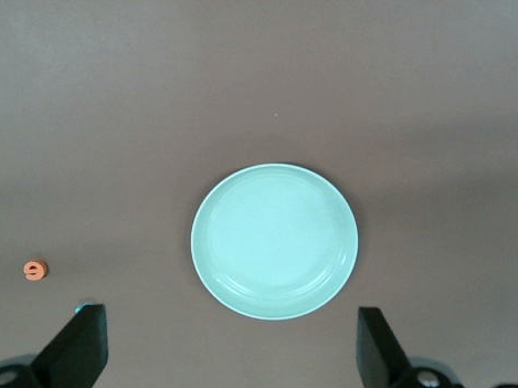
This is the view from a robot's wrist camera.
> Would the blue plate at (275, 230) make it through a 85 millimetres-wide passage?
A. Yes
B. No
B.
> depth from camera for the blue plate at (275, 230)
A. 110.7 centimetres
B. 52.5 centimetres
B.
